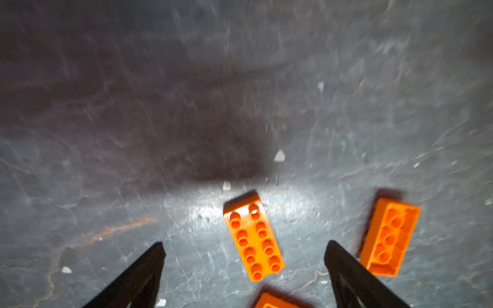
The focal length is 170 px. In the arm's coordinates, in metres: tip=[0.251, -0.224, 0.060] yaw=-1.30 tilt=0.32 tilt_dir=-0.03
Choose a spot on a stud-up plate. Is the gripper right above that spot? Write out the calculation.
Stud-up plate: at (253, 236)
Spot straight below the gripper: (237, 211)
Offset right in the image ~ 0.013 m
Offset up in the image ~ -0.020 m
Image right, in the arm's axes = (cos(yaw), sin(yaw)) = (cos(-1.30), sin(-1.30)) = (0.267, -0.964)
Image up, in the arm's axes = (-sin(yaw), cos(yaw)) = (0.964, 0.267)
Move = offset right * image right + offset up * image up = 0.013 * (0.267, -0.964) + (-0.020) * (0.964, 0.267) = (-0.016, -0.018) m
Target = tip + move = (0.251, -0.224) + (-0.016, -0.018) = (0.235, -0.242) m
Distance to move = sqrt((-0.016)**2 + (-0.018)**2) = 0.024 m
Lined up (within 0.02 m)? 0.024 >= 0.02, so no
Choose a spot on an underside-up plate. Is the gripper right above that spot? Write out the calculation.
Underside-up plate: at (389, 236)
Spot straight below the gripper: (237, 211)
Offset right in the image ~ 0.135 m
Offset up in the image ~ -0.028 m
Image right, in the arm's axes = (cos(yaw), sin(yaw)) = (cos(-1.30), sin(-1.30)) = (0.267, -0.964)
Image up, in the arm's axes = (-sin(yaw), cos(yaw)) = (0.964, 0.267)
Move = offset right * image right + offset up * image up = 0.135 * (0.267, -0.964) + (-0.028) * (0.964, 0.267) = (0.009, -0.138) m
Target = tip + move = (0.251, -0.224) + (0.009, -0.138) = (0.260, -0.362) m
Distance to move = sqrt(0.009**2 + (-0.138)**2) = 0.138 m
Lined up (within 0.02 m)? 0.138 >= 0.02, so no
